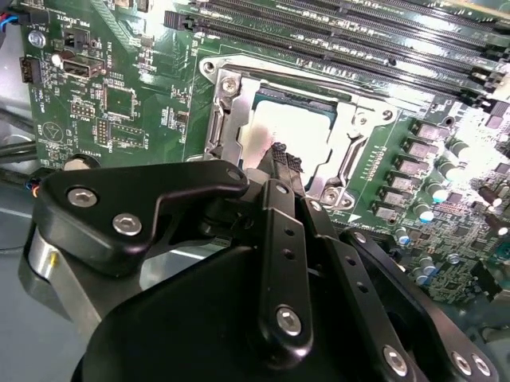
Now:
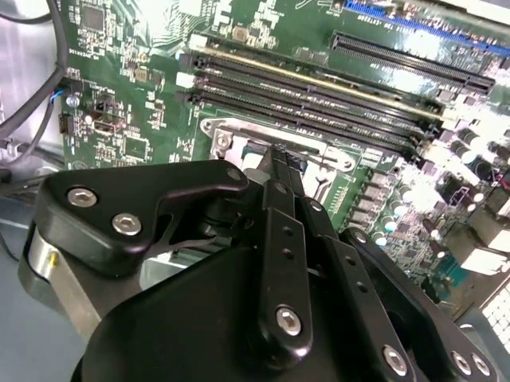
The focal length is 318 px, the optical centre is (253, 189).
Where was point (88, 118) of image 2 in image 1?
[55, 57]
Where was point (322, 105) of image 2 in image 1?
[357, 32]
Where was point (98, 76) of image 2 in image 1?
[67, 2]
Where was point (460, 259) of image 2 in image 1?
out of view
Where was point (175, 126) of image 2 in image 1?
[168, 69]
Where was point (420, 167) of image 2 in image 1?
[488, 110]
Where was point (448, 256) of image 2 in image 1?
[507, 234]
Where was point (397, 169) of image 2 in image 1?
[450, 121]
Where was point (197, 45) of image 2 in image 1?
out of view
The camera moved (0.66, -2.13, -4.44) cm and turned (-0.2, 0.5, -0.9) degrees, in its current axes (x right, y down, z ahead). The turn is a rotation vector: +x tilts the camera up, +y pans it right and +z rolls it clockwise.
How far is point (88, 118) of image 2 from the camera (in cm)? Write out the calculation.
In image 1: (55, 57)
Lens distortion: small
With the camera's turn undone = (55, 57) rotated by (0.2, -0.5, 0.9) degrees = (53, 52)
Disparity in y = 52 - 118 = -66 px
Pixels from centre = 52 - 189 = -137 px
Depth = (focal length * move down - pixels from centre * move ahead) / disparity = (318 * (-2.13) - (-137) * (-4.44)) / (-66) = (-677.34 - 608.28) / (-66) = -1285.62 / (-66) = 19.5 cm
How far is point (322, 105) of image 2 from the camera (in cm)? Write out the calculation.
In image 1: (357, 32)
Lens distortion: small
With the camera's turn undone = (357, 32) rotated by (0.2, -0.5, 0.9) degrees = (357, 33)
Disparity in y = 33 - 105 = -72 px
Pixels from centre = 33 - 189 = -156 px
Depth = (focal length * move down - pixels from centre * move ahead) / disparity = (318 * (-2.13) - (-156) * (-4.44)) / (-72) = (-677.34 - 692.64) / (-72) = -1369.98 / (-72) = 19.0 cm
